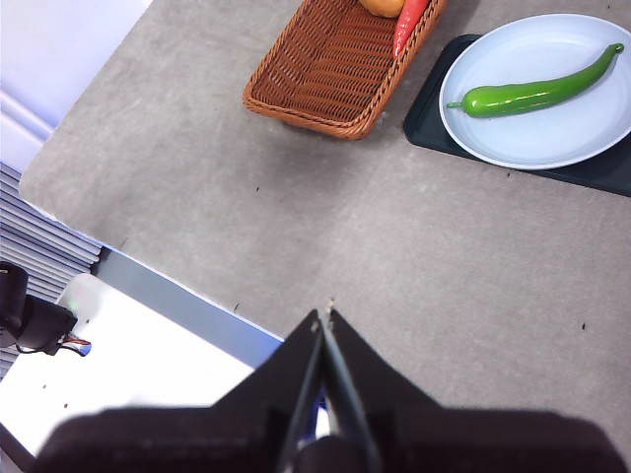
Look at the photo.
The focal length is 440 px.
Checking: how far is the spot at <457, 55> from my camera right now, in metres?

around 0.538 metres

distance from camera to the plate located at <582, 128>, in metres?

around 0.442 metres

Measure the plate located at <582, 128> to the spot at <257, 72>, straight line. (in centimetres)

around 38.3 centimetres

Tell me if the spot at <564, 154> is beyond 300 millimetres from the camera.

yes

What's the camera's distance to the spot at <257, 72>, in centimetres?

around 58.0 centimetres

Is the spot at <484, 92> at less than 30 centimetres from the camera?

no

